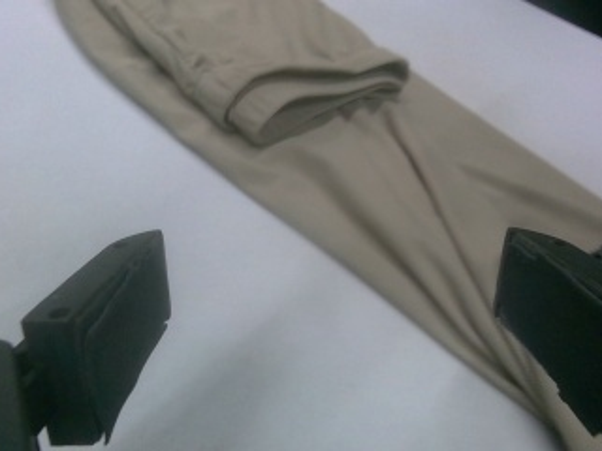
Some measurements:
Could you tell me how far apart the trousers at column 364, row 158 and pixel column 576, row 38 really are? Roughly is fine.
378 millimeters
Could you tell me how far apart pixel column 83, row 295 and pixel column 452, row 109 really are? Roughly is fine.
283 millimeters
Could you tell me how far apart pixel column 375, row 62 and pixel column 47, row 224 really are? Roughly is fine.
208 millimeters
Could you tell me how far apart pixel column 437, row 382 and pixel column 288, row 27 really are? Roughly is fine.
278 millimeters
What depth would a depth sensor at the camera report for the trousers at column 364, row 158? Roughly is fine.
233 millimeters
